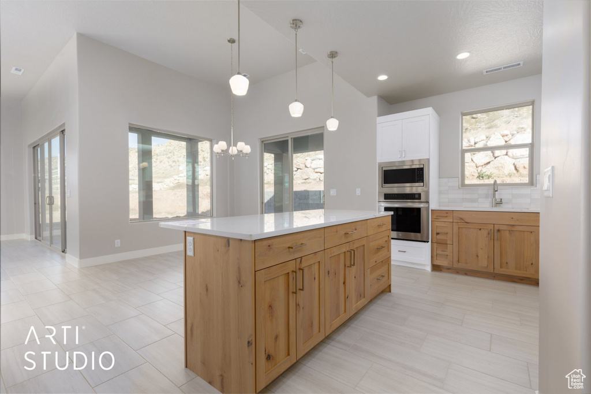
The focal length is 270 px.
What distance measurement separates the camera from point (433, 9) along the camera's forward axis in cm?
235

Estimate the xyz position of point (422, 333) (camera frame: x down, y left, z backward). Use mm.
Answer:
(1051, -979, -2094)

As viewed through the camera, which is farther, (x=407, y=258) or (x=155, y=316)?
(x=407, y=258)

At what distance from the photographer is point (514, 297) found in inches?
112

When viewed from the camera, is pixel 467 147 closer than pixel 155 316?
No

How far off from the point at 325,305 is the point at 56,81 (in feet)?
19.0

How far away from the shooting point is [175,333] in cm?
211

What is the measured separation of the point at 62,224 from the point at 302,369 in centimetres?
529

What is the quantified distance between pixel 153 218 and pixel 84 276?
1.58 m

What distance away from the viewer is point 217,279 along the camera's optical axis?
4.83 ft

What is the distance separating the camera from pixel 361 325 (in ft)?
7.30

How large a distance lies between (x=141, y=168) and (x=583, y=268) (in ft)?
17.9

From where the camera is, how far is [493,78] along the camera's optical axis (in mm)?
3773

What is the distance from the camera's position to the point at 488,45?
2.92 meters

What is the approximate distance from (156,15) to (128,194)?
2698 mm

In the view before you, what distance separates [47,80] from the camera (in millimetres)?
5133

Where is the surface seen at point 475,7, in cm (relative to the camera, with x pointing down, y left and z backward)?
(-160, -152, -230)

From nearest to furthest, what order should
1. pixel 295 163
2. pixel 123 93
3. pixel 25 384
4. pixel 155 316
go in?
pixel 25 384 < pixel 155 316 < pixel 123 93 < pixel 295 163

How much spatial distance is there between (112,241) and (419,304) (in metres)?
4.46

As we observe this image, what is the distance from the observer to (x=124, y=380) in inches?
61.6

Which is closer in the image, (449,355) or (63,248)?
(449,355)

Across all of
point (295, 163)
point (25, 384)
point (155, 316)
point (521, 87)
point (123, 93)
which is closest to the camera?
point (25, 384)

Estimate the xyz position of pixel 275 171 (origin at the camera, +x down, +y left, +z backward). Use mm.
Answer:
(-554, 429, -5867)
